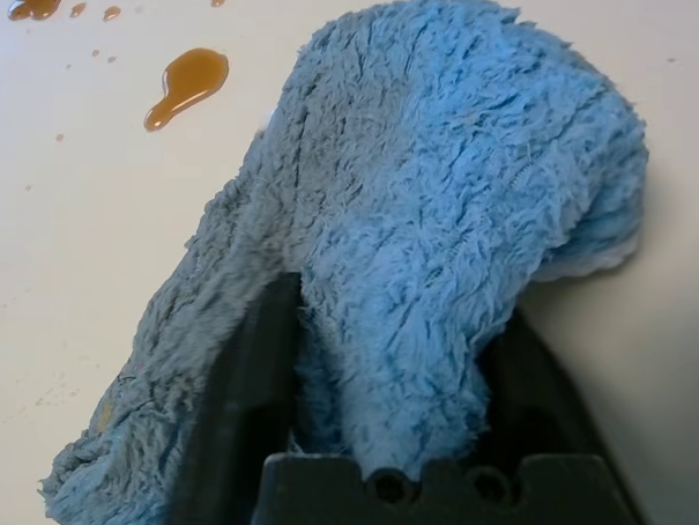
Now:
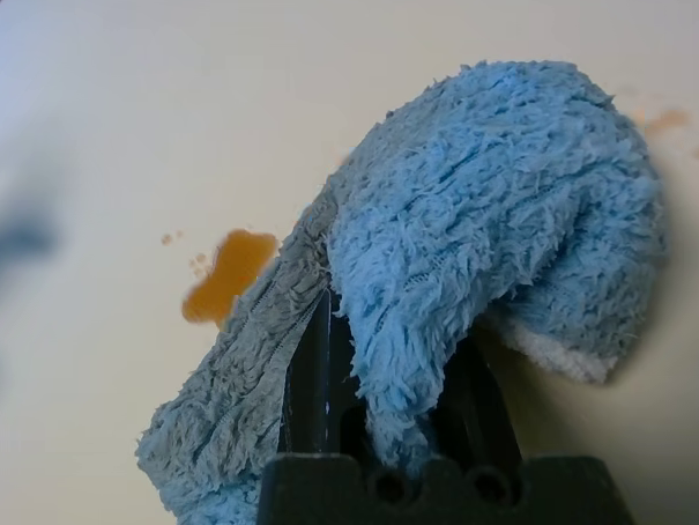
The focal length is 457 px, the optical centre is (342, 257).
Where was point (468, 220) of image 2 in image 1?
moved
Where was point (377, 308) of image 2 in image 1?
moved
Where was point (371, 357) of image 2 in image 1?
moved
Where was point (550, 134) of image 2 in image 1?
moved
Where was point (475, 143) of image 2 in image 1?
moved
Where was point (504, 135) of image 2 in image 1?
moved
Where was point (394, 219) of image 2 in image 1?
moved
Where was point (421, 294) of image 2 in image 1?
moved
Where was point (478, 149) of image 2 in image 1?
moved
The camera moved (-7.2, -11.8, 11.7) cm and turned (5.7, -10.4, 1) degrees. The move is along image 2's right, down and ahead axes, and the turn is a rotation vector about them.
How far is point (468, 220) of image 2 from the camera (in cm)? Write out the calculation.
In image 1: it moved, so can't triangulate
Depth: about 8.4 cm
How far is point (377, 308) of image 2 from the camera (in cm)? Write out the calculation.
In image 1: it moved, so can't triangulate
Depth: about 8.1 cm
